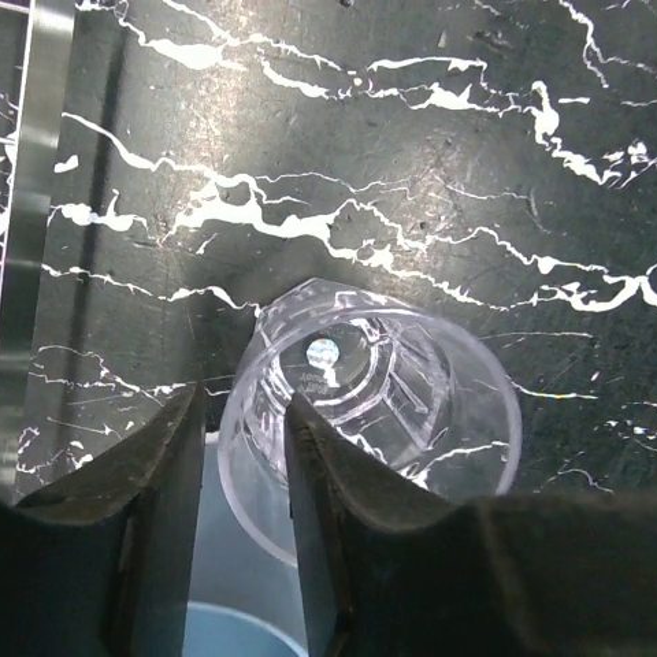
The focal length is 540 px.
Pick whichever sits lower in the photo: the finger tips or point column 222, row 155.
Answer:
In the photo, the finger tips appear lower than point column 222, row 155.
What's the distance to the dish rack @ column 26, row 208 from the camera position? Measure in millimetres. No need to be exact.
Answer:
It's roughly 217 mm from the lens.
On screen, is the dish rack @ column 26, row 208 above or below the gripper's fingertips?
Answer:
In the frame, the dish rack @ column 26, row 208 is above the gripper's fingertips.
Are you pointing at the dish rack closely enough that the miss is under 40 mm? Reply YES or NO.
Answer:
NO
